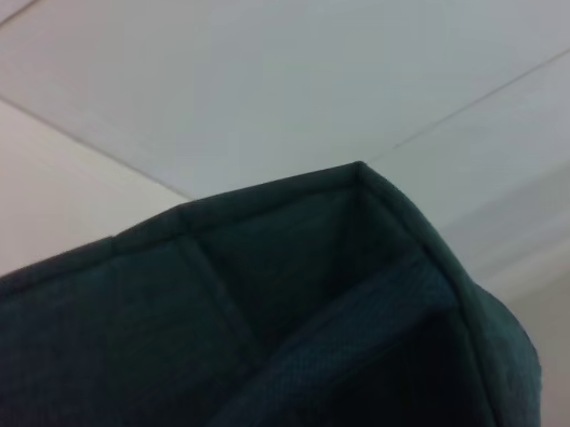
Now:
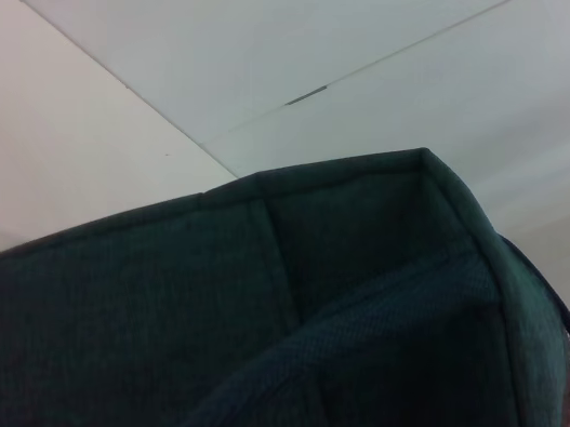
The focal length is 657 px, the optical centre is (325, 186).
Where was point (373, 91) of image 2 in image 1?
[410, 163]
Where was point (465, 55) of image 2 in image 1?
[498, 120]
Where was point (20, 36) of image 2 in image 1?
[78, 177]
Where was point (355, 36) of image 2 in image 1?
[385, 122]
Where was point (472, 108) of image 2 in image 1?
[513, 162]
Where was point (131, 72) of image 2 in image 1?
[180, 182]
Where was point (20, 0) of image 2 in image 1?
[76, 142]
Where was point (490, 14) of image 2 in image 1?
[517, 83]
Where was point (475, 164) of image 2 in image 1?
[526, 209]
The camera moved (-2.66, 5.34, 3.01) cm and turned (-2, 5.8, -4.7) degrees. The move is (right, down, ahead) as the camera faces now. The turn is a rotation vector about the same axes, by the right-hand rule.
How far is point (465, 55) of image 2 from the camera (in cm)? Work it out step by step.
Same point in image 1: (498, 120)
Lens distortion: small
With the camera's turn undone = (498, 120) rotated by (2, -5.8, 4.7) degrees = (435, 110)
Parallax in y = 110 - 55 = 55 px
Pixels from centre = 110 - 186 = -76 px
Depth = (focal length · move down - pixels from centre · move ahead) / parallax = (657 · 5.34 - (-76) · 3.01) / 55 = (3508.38 - (-228.76)) / 55 = 3737.14 / 55 = 67.9 cm
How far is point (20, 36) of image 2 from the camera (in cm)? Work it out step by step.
Same point in image 1: (78, 177)
Lens distortion: small
With the camera's turn undone = (78, 177) rotated by (2, -5.8, 4.7) degrees = (1, 129)
Parallax in y = 129 - 36 = 93 px
Pixels from centre = 129 - 186 = -57 px
Depth = (focal length · move down - pixels from centre · move ahead) / parallax = (657 · 5.34 - (-57) · 3.01) / 93 = (3508.38 - (-171.57)) / 93 = 3679.95 / 93 = 39.6 cm
